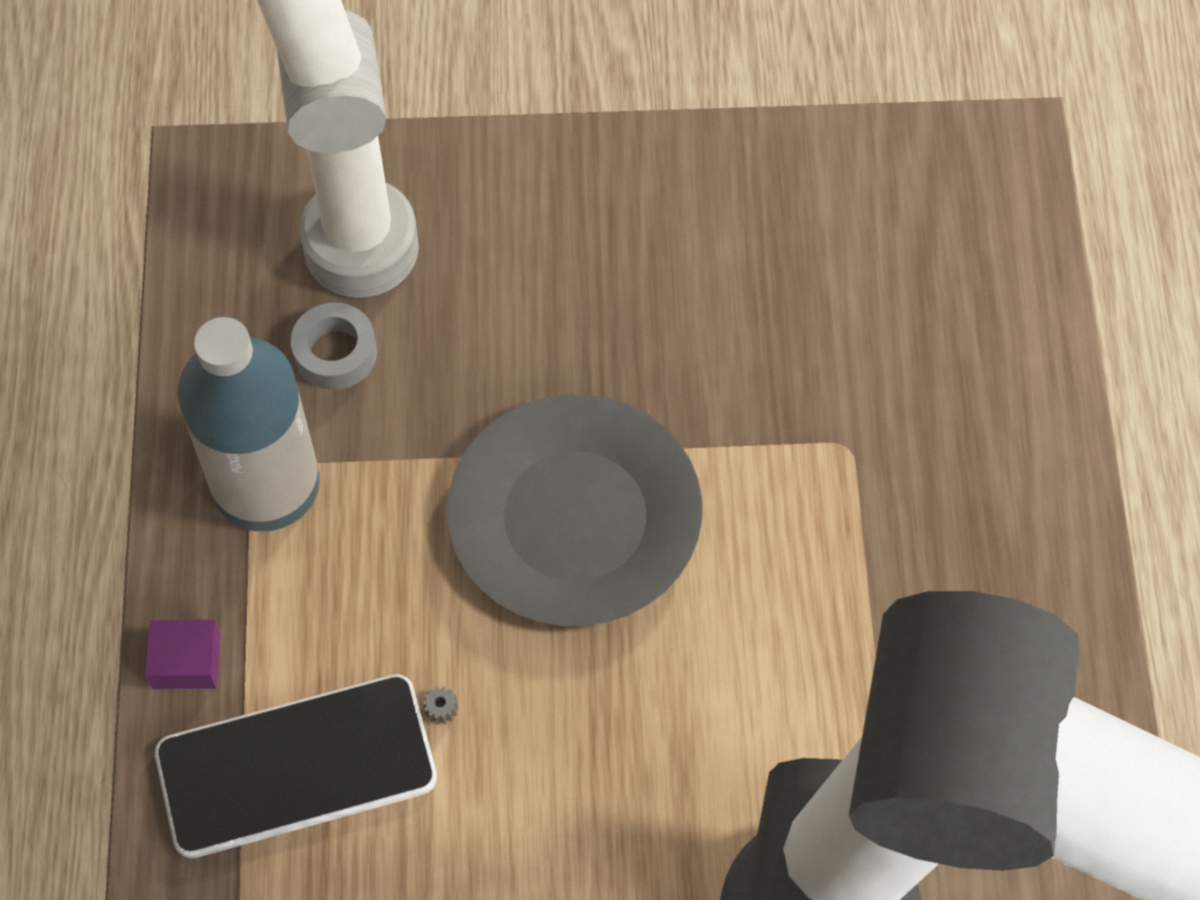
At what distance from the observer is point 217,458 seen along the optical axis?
1.326m

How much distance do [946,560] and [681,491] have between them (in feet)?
0.548

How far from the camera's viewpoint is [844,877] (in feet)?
3.621

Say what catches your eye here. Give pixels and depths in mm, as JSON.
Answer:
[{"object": "bottle", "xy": [248, 427], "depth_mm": 1296}]

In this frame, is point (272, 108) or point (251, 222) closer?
point (251, 222)

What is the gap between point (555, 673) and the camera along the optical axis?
137.0 cm

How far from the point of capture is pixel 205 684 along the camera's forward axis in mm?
1361

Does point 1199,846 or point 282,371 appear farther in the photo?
point 282,371

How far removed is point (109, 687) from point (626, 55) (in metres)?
0.856

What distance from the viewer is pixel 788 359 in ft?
4.808

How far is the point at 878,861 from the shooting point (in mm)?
1063

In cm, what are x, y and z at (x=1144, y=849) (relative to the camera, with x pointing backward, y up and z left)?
(-96.1, -16.7, -22.7)

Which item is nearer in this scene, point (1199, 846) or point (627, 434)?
point (1199, 846)

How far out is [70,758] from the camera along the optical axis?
82.35 inches

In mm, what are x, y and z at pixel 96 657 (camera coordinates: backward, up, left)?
(-2135, -192, 467)

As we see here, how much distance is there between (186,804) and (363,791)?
0.335 ft

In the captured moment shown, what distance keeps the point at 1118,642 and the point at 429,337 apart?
0.469 metres

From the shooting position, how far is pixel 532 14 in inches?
96.75
